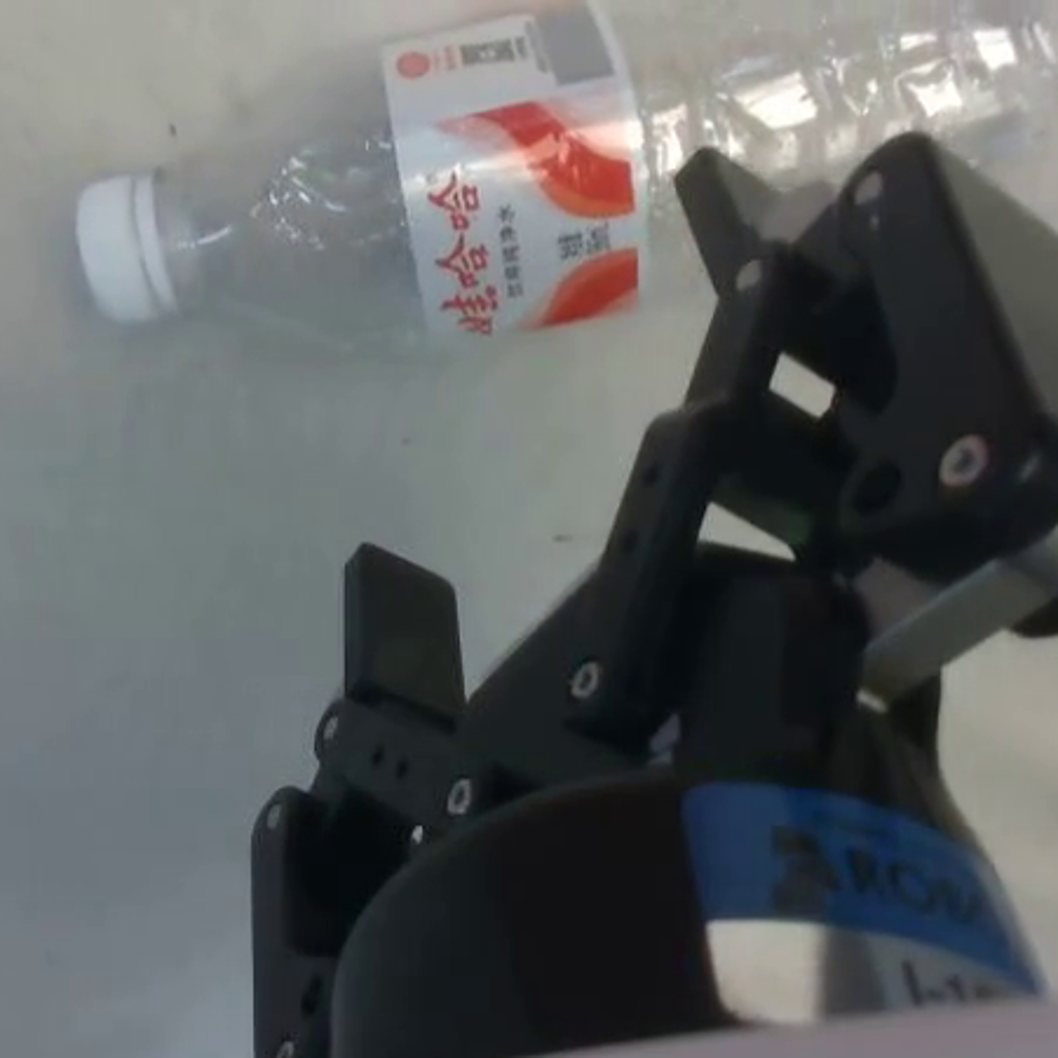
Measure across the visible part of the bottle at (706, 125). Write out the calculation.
Real size ~ 20.1 cm
Opposite edges: (91, 282), (1052, 38)
Size in the image = sqrt((1052 - 91)**2 + (282 - 38)**2) = 991 px
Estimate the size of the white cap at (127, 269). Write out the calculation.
Real size ~ 3.1 cm
Opposite edges: (112, 179), (136, 322)
Size in the image = sqrt((136 - 112)**2 + (322 - 179)**2) = 145 px
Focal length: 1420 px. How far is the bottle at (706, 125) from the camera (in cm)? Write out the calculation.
Distance = focal length * real size / size in the image = 1420 * 20.1 / 991 = 28.8 cm
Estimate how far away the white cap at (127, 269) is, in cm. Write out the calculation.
Distance = focal length * real size / size in the image = 1420 * 3.1 / 145 = 30.4 cm
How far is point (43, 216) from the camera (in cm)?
35.2
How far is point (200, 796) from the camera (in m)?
0.482
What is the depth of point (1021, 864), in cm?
52.6
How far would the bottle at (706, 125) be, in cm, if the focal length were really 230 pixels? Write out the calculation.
Distance = focal length * real size / size in the image = 230 * 20.1 / 991 = 4.7 cm
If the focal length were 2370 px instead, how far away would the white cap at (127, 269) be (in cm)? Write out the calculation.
Distance = focal length * real size / size in the image = 2370 * 3.1 / 145 = 50.7 cm
